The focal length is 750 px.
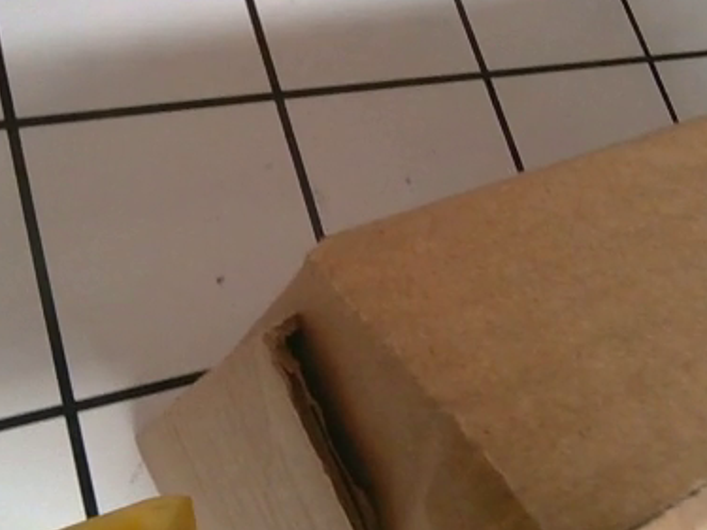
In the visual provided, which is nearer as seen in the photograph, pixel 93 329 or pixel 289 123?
pixel 93 329

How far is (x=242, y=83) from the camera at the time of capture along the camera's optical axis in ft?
0.95

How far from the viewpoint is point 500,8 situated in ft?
1.15

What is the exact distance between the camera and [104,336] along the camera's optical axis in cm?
24.1

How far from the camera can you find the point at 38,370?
0.23 metres

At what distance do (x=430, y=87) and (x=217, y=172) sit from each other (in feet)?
0.34

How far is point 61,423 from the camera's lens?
8.97 inches

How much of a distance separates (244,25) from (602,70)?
17.6 cm

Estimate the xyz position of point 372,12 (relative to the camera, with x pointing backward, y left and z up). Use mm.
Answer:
(-322, -8, 109)

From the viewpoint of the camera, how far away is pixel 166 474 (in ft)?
0.67

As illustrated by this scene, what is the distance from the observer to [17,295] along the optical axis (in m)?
0.23

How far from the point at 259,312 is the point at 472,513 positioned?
0.19 m

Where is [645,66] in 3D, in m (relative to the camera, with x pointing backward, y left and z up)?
(-0.375, -0.144, 0.098)

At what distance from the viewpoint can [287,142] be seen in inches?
11.34

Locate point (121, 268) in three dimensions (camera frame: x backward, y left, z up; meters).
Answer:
(-0.250, 0.079, -0.001)

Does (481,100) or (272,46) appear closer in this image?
(272,46)

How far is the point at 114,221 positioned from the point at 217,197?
0.04 m

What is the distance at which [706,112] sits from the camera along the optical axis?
0.38 metres

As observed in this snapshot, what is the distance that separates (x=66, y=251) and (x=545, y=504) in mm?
208

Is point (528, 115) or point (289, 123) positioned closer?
point (289, 123)

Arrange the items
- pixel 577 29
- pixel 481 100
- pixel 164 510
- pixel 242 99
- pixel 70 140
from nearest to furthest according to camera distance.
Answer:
1. pixel 164 510
2. pixel 70 140
3. pixel 242 99
4. pixel 481 100
5. pixel 577 29

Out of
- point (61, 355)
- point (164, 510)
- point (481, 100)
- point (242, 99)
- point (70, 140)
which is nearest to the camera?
point (164, 510)
